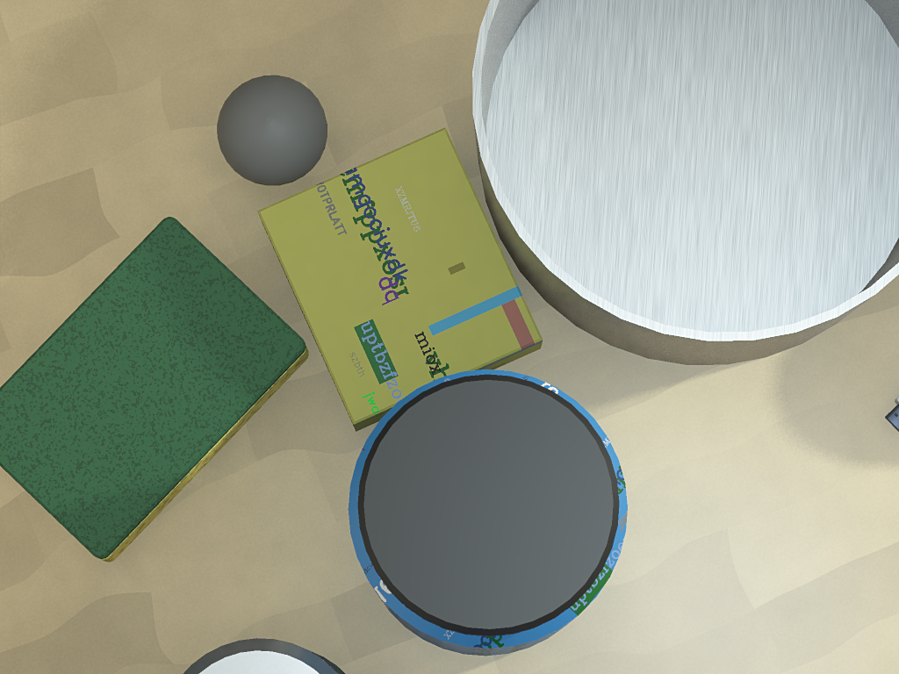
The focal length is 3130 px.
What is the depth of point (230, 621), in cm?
112.5
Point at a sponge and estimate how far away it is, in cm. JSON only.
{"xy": [141, 389], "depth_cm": 110.6}
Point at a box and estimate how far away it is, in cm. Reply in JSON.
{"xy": [399, 276], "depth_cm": 111.1}
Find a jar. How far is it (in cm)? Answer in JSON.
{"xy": [487, 511], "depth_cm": 97.8}
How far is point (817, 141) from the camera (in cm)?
114.2
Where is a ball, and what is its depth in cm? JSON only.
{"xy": [272, 130], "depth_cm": 110.7}
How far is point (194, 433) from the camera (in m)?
1.104
